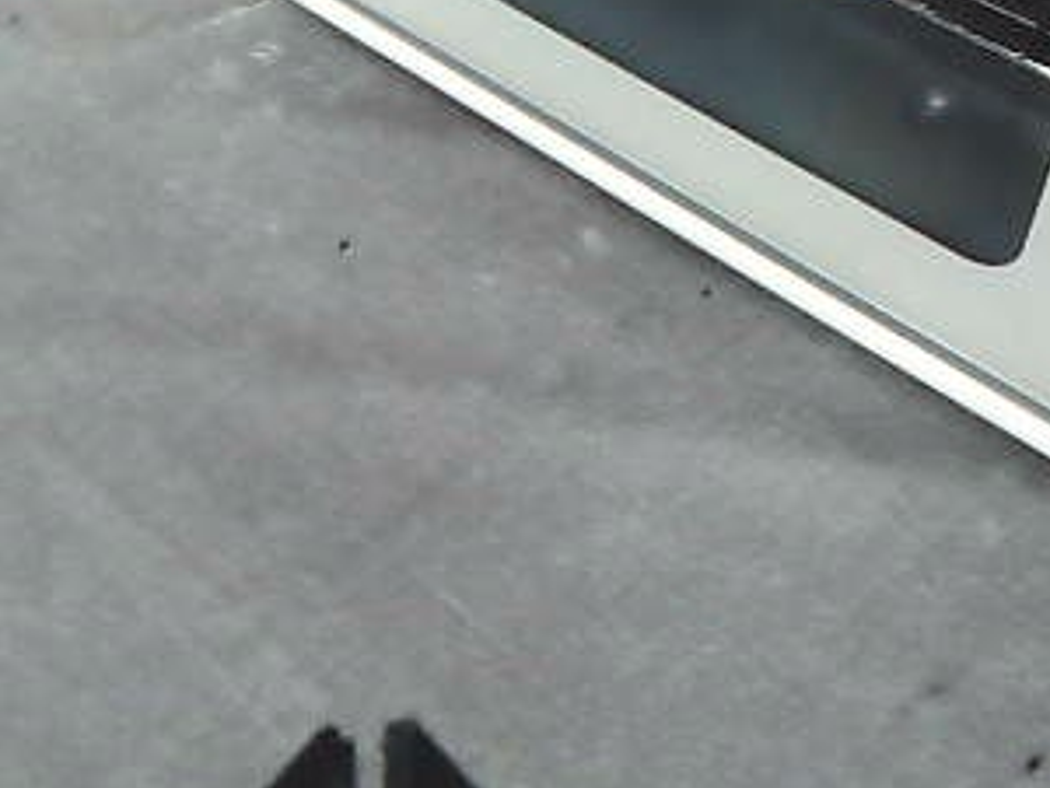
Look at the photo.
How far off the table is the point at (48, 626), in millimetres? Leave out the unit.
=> 0
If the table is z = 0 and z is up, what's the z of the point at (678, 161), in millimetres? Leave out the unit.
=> 38
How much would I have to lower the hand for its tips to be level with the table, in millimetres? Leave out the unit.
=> 224
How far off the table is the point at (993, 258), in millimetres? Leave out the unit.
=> 71
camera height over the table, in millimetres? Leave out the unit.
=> 343
